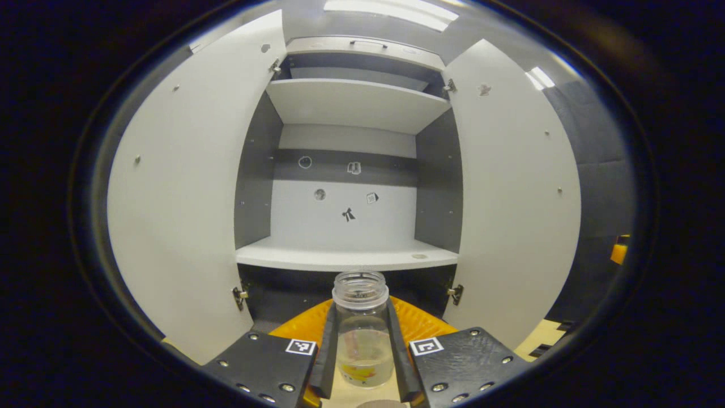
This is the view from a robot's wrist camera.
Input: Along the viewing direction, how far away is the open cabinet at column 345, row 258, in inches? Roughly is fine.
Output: 14in
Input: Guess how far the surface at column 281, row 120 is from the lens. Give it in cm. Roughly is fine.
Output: 54cm
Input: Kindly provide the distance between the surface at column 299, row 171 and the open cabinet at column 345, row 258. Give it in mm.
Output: 390mm
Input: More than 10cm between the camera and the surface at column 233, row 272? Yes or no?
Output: Yes
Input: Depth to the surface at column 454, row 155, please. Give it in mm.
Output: 416mm
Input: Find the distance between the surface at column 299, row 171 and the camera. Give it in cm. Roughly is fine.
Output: 59cm
